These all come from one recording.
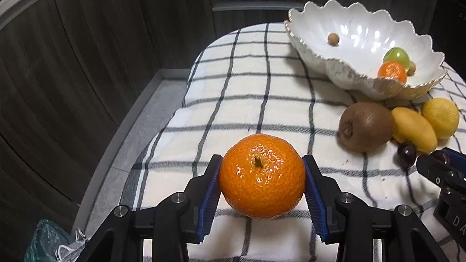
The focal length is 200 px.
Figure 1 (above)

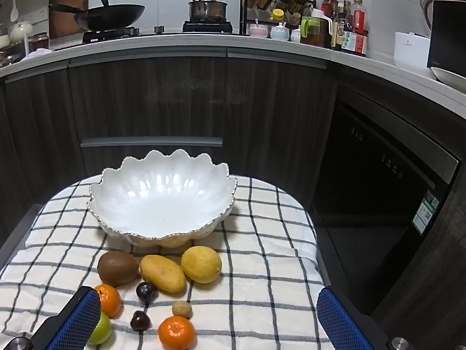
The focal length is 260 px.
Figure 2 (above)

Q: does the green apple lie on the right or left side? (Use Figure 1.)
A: Right
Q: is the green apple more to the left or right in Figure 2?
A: Left
